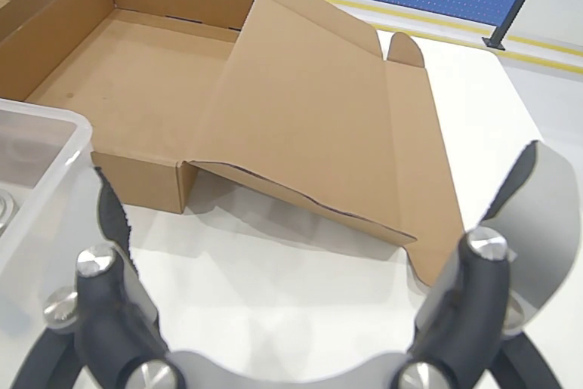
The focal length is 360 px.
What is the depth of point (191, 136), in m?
0.375
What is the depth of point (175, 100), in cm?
40.9
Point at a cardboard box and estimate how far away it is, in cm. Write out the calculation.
Position in the image: (294, 108)
Endpoints: (7, 39), (445, 155)
Size in pixels = √((445 − 7)² + (155 − 39)²) = 453 px
Actual size ≈ 47.9 cm
Distance from the camera = focal length × actual size ÷ size in pixels = 360 × 47.9 ÷ 453 = 38.1 cm
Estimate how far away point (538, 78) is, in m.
2.146
